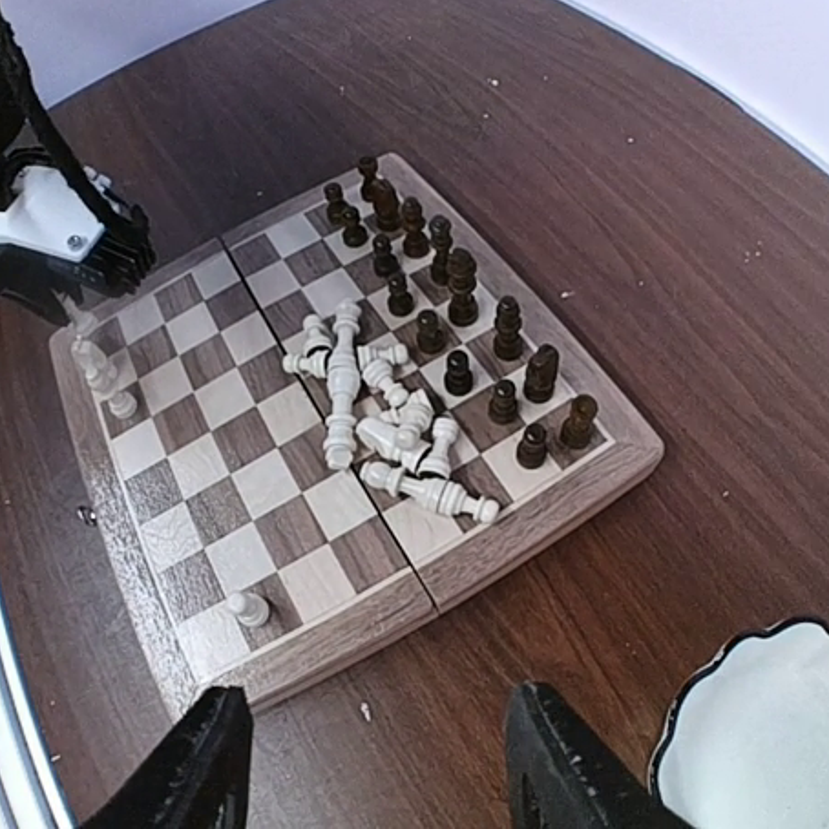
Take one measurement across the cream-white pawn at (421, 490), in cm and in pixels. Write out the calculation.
Real size: about 6.8 cm
Opposite edges: (362, 474), (499, 512)
Apparent size = sqrt((499 - 362)^2 + (512 - 474)^2) = 142 px
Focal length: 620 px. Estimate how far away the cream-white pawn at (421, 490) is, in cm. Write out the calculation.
Depth = focal length * real size / apparent size = 620 * 6.8 / 142 = 29.7 cm
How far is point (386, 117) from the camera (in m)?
0.50
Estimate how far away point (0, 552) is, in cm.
34.9
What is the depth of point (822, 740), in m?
0.21
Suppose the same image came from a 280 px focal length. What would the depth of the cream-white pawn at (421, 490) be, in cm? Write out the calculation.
Depth = focal length * real size / apparent size = 280 * 6.8 / 142 = 13.4 cm
